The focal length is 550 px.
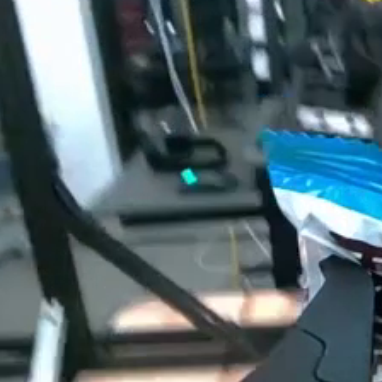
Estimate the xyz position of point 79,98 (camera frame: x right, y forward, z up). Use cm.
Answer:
(-64.0, 360.2, 56.3)

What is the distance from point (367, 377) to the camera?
0.060m

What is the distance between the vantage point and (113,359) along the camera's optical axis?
2.517ft

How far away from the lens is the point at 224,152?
1357mm

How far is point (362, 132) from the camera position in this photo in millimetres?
338

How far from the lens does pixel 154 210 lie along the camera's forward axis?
116.0cm

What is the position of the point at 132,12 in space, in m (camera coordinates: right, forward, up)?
(-0.349, 3.696, 1.133)

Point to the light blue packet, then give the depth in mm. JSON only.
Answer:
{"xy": [350, 212], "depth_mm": 102}

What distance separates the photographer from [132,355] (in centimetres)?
76.3

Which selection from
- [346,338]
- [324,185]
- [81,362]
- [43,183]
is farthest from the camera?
[81,362]

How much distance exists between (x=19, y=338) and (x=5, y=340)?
0.019 metres

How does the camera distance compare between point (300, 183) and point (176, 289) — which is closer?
point (300, 183)

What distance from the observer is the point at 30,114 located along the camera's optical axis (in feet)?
2.176

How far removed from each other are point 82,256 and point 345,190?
700 millimetres

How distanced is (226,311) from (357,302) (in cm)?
78.6

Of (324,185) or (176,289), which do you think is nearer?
(324,185)

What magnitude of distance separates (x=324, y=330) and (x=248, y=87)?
3595mm

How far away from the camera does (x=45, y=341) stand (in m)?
0.727
